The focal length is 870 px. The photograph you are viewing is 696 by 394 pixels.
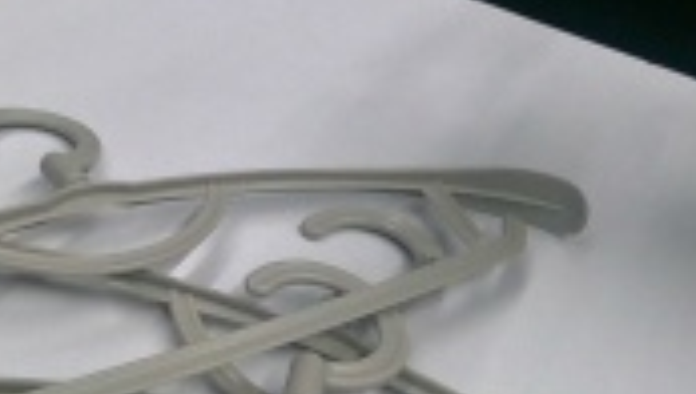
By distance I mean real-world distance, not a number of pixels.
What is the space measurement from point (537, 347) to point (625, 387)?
3.6cm

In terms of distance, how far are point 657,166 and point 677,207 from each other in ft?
0.109

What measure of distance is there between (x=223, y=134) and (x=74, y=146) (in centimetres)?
7.4

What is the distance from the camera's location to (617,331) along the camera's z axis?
0.388m

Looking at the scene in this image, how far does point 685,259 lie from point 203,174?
9.13 inches

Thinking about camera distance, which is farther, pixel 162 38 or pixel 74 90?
pixel 162 38

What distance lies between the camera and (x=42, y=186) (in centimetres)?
36.6

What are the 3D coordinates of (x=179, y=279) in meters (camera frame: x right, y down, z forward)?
(-0.068, 0.033, 0.347)

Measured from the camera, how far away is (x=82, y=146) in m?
0.387

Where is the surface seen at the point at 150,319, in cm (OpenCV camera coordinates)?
(-7.4, 4.6, 32.5)

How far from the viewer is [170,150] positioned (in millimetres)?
406

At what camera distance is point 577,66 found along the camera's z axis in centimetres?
57.2

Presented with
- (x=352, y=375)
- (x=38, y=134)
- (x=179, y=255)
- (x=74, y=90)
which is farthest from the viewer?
(x=74, y=90)

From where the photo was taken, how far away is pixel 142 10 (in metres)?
0.501

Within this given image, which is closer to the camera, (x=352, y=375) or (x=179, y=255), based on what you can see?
(x=352, y=375)

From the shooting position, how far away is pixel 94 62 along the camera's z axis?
0.448 m

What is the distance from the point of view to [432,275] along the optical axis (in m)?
0.359

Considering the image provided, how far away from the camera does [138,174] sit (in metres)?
0.388

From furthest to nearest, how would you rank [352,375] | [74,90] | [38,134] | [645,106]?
[645,106]
[74,90]
[38,134]
[352,375]

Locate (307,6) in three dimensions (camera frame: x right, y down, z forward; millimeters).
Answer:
(-27, -122, 551)

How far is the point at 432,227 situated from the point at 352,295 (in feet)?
0.294

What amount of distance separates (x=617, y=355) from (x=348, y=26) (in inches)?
10.33

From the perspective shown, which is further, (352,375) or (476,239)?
(476,239)
